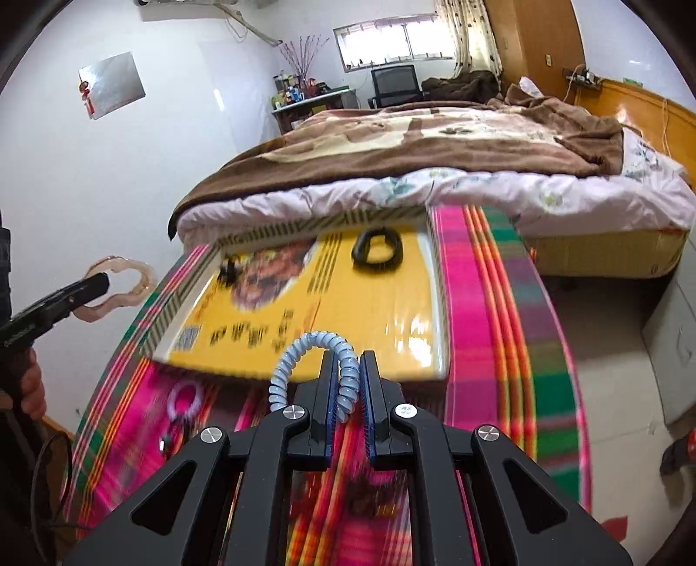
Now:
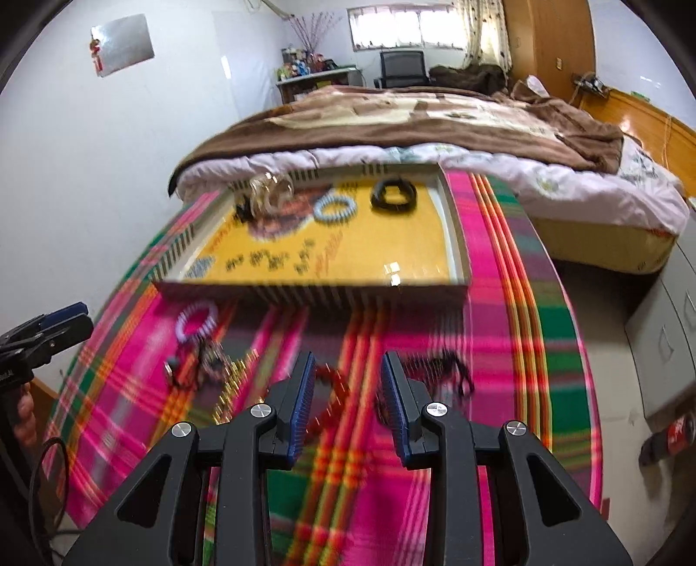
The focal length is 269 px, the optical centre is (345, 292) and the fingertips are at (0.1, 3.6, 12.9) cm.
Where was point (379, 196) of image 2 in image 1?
[360, 252]
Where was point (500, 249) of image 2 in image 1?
[495, 304]
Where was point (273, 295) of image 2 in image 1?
[252, 376]
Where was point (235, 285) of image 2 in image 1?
[217, 362]
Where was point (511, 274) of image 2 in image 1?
[505, 337]
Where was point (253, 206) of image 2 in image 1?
[237, 266]
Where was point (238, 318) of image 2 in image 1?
[221, 400]
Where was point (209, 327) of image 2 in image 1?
[195, 408]
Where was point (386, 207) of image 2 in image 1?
[368, 265]
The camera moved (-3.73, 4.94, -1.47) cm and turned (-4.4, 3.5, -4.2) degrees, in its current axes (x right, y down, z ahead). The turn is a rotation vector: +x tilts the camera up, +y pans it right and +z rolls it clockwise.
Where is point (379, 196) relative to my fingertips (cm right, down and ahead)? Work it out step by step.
Match in image 1: (360, 252)
Lens distortion: too large to triangulate
Estimated depth ≈ 30.9 cm
Right of the camera ≈ 4.1 cm
Down from the camera ≈ -11.7 cm
Offset = (right, down, depth) − fingertips = (4.1, -11.7, 30.9) − (0.1, 3.6, 12.9) = (4.0, -15.3, 18.0) cm
Is that point where the fingertips would close? no
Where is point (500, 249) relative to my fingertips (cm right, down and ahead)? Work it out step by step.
Match in image 1: (495, 304)
Lens distortion: too large to triangulate
Estimated depth ≈ 24.0 cm
Right of the camera ≈ 15.9 cm
Down from the camera ≈ -4.4 cm
Offset = (right, down, depth) − fingertips = (15.9, -4.4, 24.0) − (0.1, 3.6, 12.9) = (15.8, -8.0, 11.1) cm
Is that point where the fingertips would close? no
